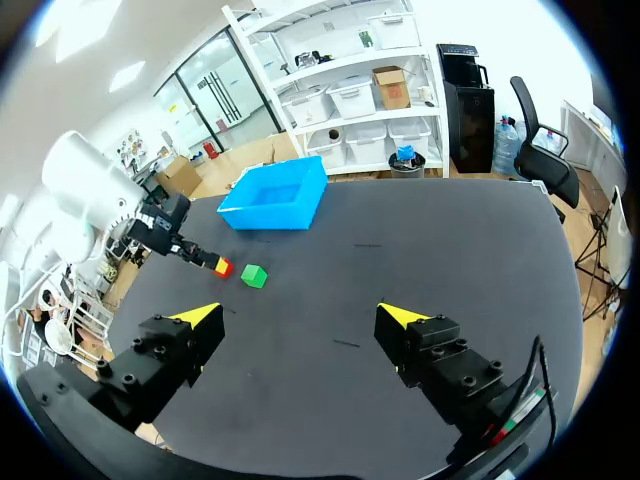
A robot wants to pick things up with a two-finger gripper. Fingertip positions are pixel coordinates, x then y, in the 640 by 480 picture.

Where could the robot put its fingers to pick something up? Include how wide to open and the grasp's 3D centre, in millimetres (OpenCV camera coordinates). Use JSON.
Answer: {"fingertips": [[248, 293], [265, 265]], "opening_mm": 62, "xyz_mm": [-92, 83, 369]}

